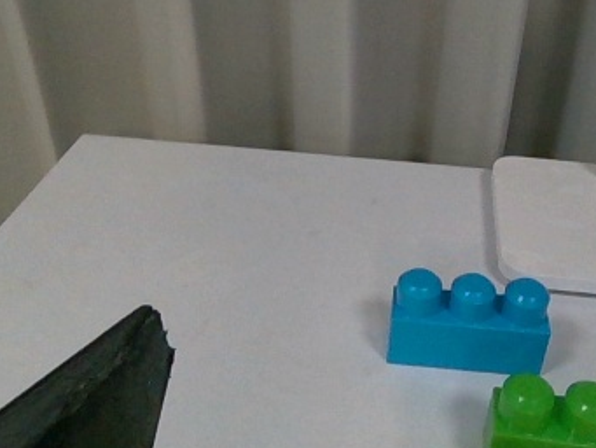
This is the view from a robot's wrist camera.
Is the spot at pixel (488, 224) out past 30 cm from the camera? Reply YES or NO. YES
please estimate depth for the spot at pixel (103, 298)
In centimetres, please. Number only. 50.2
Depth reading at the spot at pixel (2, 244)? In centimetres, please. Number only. 55.5
